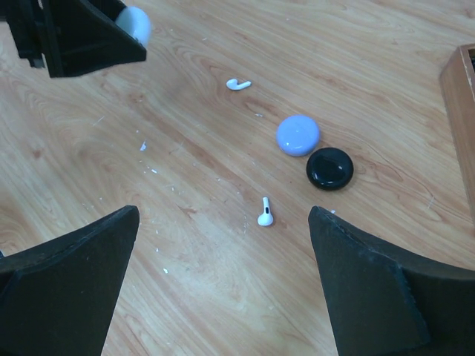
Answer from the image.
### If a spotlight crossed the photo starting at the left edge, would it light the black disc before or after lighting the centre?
after

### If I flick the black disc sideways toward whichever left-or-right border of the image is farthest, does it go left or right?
left

